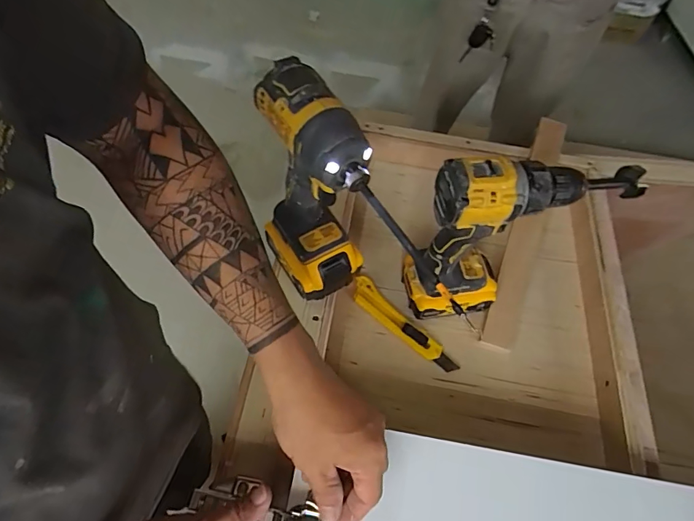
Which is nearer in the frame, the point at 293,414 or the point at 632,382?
the point at 293,414

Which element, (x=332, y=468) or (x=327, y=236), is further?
(x=327, y=236)

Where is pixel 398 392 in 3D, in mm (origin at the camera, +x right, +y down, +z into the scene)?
(63, 160, 542)

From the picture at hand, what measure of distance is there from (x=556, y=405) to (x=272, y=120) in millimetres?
470

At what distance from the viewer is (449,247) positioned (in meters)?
0.491

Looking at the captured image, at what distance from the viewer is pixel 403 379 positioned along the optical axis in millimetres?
550

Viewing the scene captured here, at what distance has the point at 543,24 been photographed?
88.3 cm

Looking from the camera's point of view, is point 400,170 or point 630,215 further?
point 630,215

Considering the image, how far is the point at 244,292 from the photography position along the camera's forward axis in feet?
1.133

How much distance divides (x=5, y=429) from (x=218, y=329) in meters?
1.132

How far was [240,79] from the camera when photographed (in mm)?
1951

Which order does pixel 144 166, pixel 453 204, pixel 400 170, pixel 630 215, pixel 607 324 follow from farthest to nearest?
pixel 630 215 → pixel 400 170 → pixel 607 324 → pixel 453 204 → pixel 144 166

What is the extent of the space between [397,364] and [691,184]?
67.7 centimetres

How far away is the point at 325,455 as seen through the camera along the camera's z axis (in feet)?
1.146

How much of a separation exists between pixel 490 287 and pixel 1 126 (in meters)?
0.509

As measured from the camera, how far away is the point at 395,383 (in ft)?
1.796

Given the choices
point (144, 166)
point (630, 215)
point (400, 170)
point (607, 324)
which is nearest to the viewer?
point (144, 166)

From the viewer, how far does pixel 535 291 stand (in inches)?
24.73

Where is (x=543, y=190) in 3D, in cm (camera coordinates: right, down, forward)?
(18.4, -6.6, 41.7)

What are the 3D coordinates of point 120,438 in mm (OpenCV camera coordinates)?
(-167, 132, 329)

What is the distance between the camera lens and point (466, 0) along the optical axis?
37.38 inches

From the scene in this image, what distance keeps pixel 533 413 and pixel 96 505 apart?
46.4 centimetres

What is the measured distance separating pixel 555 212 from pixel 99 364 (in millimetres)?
632
